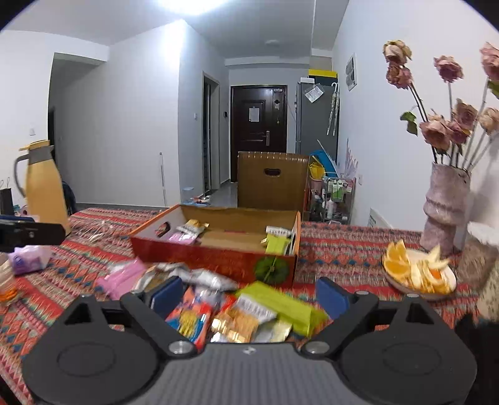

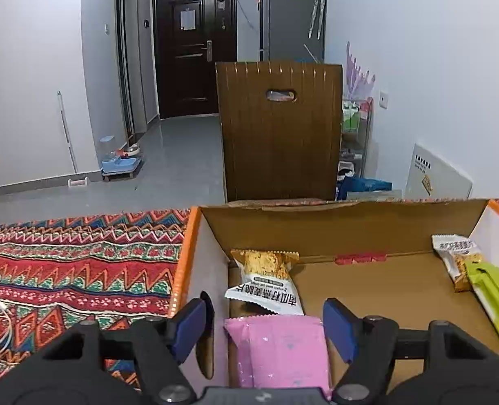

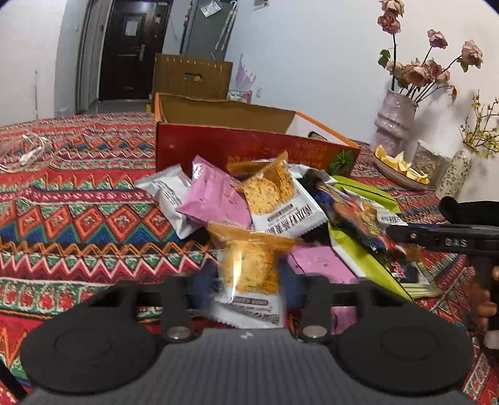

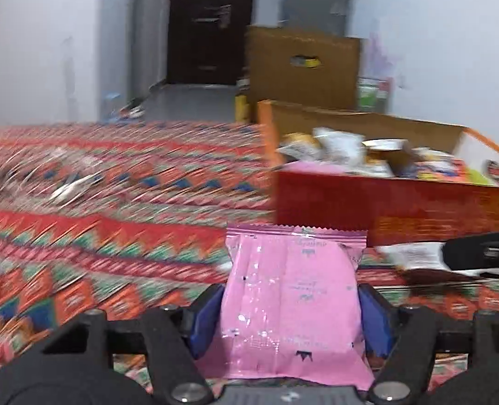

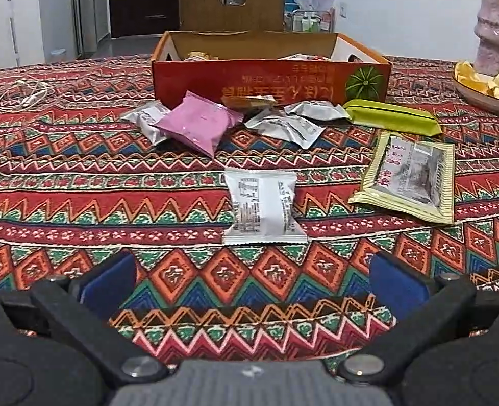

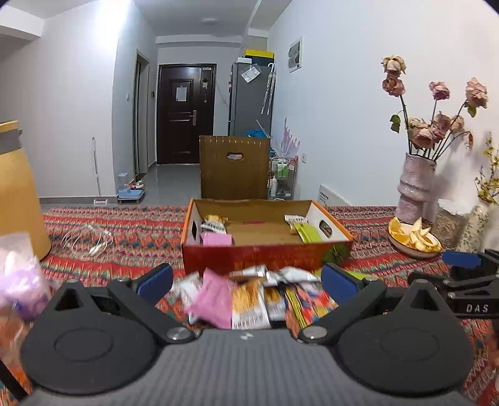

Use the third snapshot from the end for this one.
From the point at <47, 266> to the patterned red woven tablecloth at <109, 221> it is 0.08 m.
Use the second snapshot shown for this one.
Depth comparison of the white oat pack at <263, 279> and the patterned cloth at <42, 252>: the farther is the patterned cloth.
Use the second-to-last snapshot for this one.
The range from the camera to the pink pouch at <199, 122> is 0.40 m.
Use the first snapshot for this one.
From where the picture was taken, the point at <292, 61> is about 3.66 m away.
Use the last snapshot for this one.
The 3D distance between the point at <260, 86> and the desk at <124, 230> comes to 2.84 m.
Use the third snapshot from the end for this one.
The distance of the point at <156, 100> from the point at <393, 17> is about 2.75 m.
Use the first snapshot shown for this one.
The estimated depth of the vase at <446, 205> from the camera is 0.42 m.
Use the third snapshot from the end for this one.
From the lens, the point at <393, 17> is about 1.77 m away.
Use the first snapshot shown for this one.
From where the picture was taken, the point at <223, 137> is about 4.40 m away.
